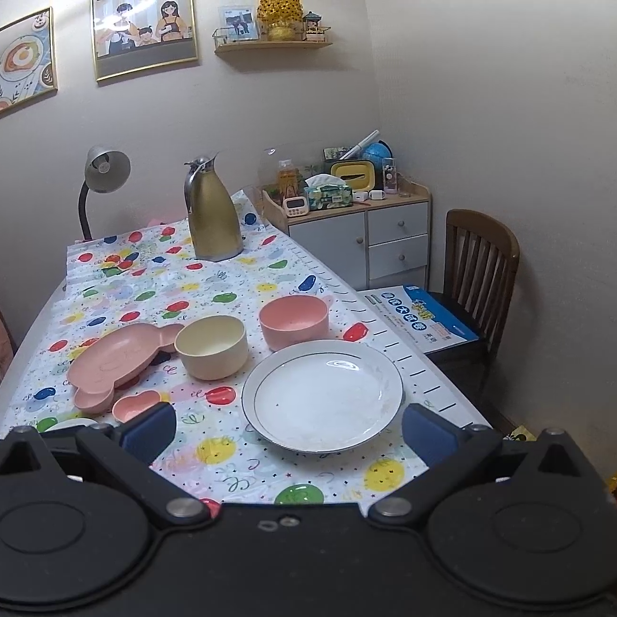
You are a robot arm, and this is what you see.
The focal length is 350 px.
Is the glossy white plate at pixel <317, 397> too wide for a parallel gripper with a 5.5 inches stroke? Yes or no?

yes

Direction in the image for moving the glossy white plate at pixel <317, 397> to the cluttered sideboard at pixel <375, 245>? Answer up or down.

up

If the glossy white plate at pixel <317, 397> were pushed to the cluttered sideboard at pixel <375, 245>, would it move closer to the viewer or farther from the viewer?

farther

